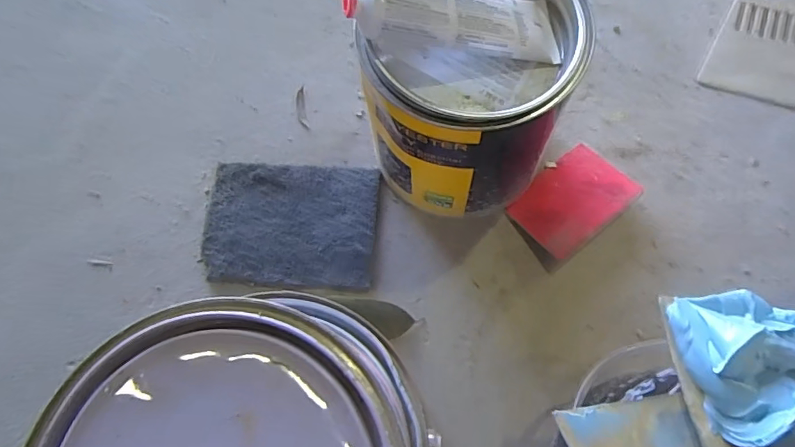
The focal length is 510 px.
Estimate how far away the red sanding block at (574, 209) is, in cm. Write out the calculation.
Edge pixels: (608, 162), (536, 241)
True size: about 9.5 cm
Apparent size = sqrt((608 - 536)^2 + (241 - 162)^2) = 107 px
Depth = focal length * true size / apparent size = 510 * 9.5 / 107 = 45.3 cm
